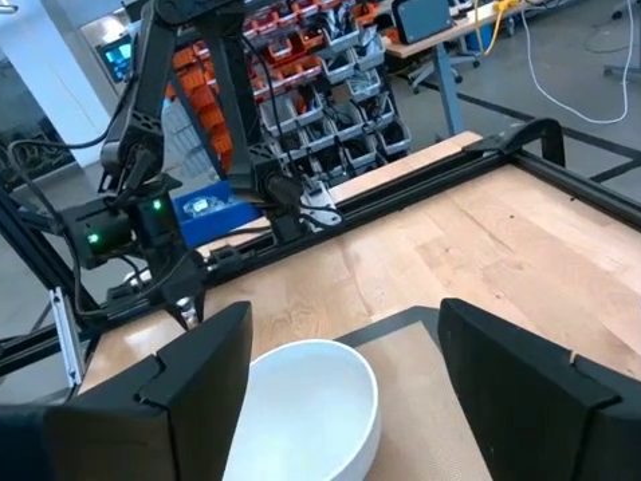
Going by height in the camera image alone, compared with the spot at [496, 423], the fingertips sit higher.
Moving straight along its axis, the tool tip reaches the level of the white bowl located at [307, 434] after 222 millimeters.
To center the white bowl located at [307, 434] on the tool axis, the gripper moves 6 millimeters to the left and 257 millimeters down.
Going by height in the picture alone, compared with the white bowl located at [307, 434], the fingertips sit higher.
